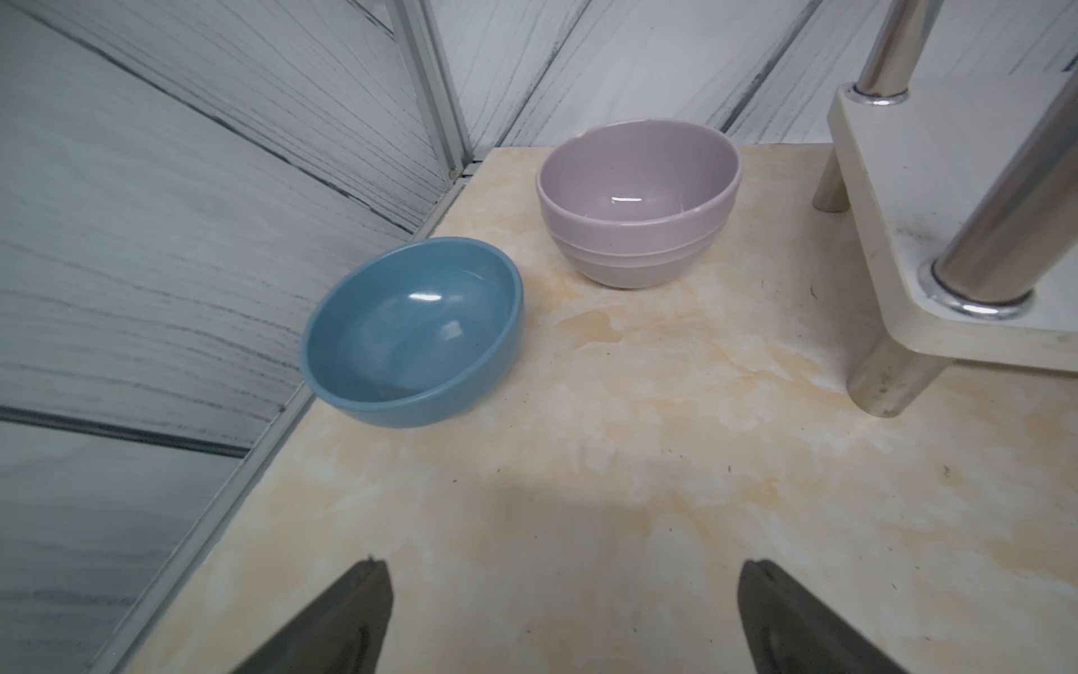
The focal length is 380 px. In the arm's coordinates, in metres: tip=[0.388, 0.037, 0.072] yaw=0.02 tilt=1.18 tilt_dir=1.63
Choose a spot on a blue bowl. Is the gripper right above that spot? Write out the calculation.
Blue bowl: pixel (409, 333)
Where the gripper would land: (571, 615)
Gap right in the picture ≈ -0.093 m
Gap up in the picture ≈ 0.138 m
Picture right, in the arm's axes = (cos(yaw), sin(yaw)) = (cos(0.02), sin(0.02)) = (1.000, 0.020)
Picture up, in the arm's axes = (-sin(yaw), cos(yaw)) = (-0.020, 1.000)
Move = gap right · picture right + gap up · picture up = -0.093 · (1.000, 0.020) + 0.138 · (-0.020, 1.000) = (-0.096, 0.136) m
New position = tip + move = (0.388, 0.037) + (-0.096, 0.136) = (0.292, 0.173) m
Length of the move = √((-0.096)² + 0.136²) = 0.166 m
Lined up (within 0.02 m)? 0.166 ≥ 0.02, so no
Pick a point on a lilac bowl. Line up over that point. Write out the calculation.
Lilac bowl: pixel (636, 198)
Where the gripper would land: (571, 615)
Gap right in the picture ≈ 0.055 m
Gap up in the picture ≈ 0.220 m
Picture right, in the arm's axes = (cos(yaw), sin(yaw)) = (cos(0.02), sin(0.02)) = (1.000, 0.020)
Picture up, in the arm's axes = (-sin(yaw), cos(yaw)) = (-0.020, 1.000)
Move = gap right · picture right + gap up · picture up = 0.055 · (1.000, 0.020) + 0.220 · (-0.020, 1.000) = (0.051, 0.221) m
New position = tip + move = (0.388, 0.037) + (0.051, 0.221) = (0.439, 0.258) m
Length of the move = √(0.051² + 0.221²) = 0.227 m
Lined up before the move (within 0.02 m)? 0.227 ≥ 0.02, so no
